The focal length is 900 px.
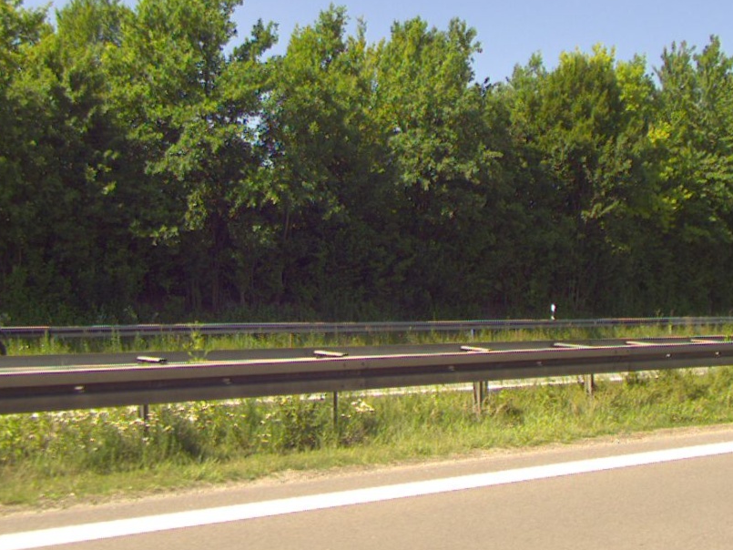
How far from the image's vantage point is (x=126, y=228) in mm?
30558

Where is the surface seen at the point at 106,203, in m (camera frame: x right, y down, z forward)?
(-8.69, -2.30, 29.25)

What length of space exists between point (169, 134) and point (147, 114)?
4844mm

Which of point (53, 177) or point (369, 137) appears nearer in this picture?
point (53, 177)

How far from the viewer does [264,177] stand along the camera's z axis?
2951 cm

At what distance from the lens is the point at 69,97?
29.0 meters

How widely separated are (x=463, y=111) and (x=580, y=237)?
32.6 ft

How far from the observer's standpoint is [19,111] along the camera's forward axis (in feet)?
89.6

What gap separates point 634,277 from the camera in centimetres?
4946

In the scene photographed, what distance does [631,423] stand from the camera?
9360mm

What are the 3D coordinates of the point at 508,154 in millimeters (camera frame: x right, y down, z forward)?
(6473, -5356, 42462)

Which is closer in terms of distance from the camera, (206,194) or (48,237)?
(48,237)

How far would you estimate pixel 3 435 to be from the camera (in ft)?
22.7

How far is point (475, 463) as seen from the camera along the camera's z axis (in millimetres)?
7489

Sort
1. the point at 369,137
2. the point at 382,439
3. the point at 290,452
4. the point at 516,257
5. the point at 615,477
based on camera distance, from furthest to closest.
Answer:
1. the point at 516,257
2. the point at 369,137
3. the point at 382,439
4. the point at 290,452
5. the point at 615,477

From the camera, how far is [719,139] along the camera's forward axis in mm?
48318

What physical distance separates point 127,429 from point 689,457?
4.75 metres

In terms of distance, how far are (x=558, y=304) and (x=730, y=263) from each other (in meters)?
12.9

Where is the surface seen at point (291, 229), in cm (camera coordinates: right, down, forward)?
(-306, -178, 3615)

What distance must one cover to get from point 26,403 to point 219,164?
2484cm

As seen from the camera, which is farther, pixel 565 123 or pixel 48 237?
pixel 565 123

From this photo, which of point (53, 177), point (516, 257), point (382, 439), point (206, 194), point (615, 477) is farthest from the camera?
point (516, 257)

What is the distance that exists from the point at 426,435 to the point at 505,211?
33096 millimetres
